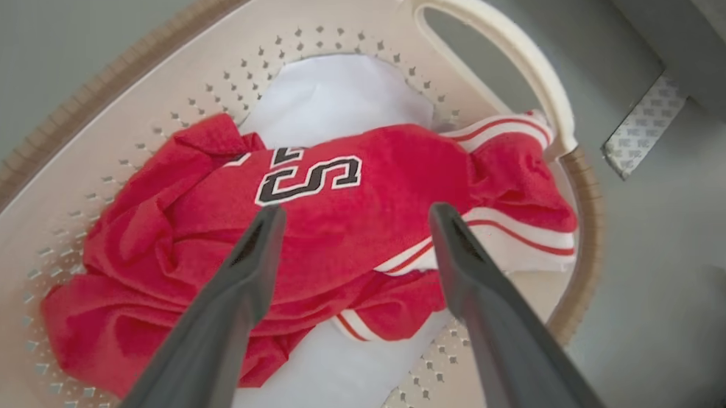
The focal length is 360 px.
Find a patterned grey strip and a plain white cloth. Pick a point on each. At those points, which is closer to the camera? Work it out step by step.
Patterned grey strip: at (639, 133), depth ~ 36.1 cm
Plain white cloth: at (334, 96), depth ~ 26.6 cm
Depths: 26.6 < 36.1
Answer: plain white cloth
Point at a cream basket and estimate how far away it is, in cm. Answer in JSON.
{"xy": [488, 31], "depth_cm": 16.5}
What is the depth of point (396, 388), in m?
0.23
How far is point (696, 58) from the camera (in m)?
0.29
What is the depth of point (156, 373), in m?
0.06
